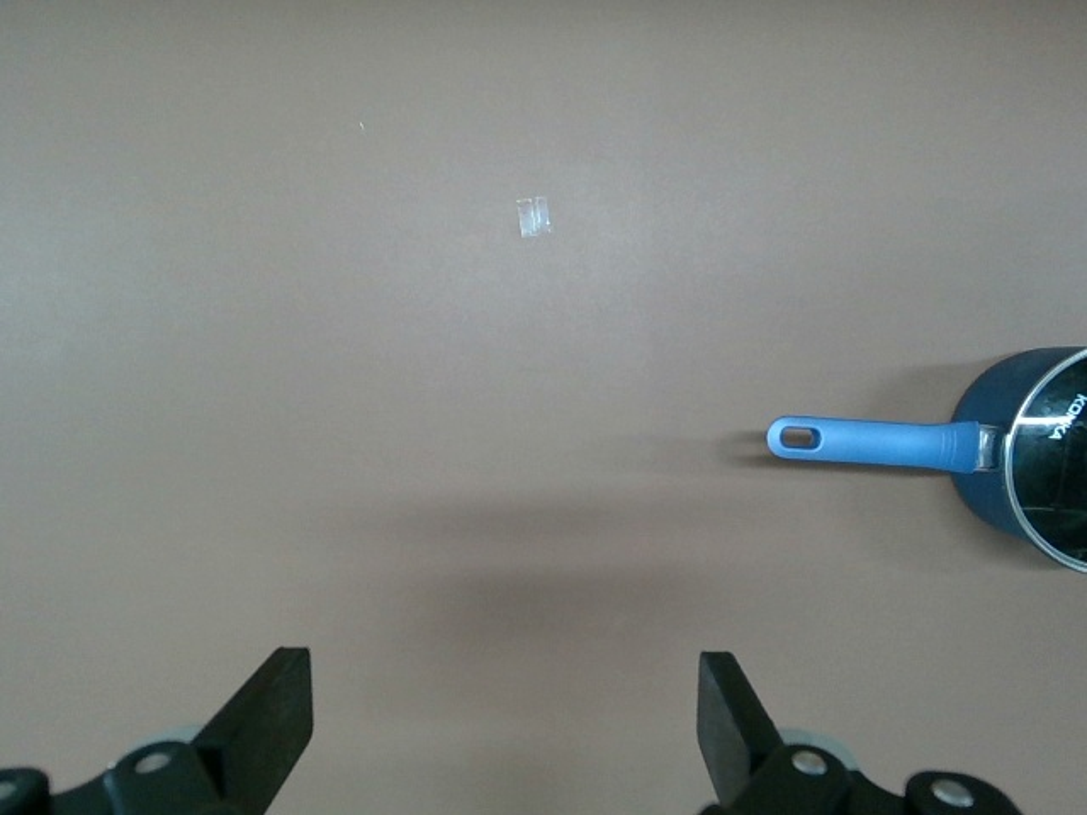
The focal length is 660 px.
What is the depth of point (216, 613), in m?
0.576
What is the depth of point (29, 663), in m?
0.586
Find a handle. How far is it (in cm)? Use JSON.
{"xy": [867, 444], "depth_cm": 45.2}
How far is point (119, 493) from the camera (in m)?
0.569
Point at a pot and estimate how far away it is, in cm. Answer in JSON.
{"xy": [1035, 459], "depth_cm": 45.9}
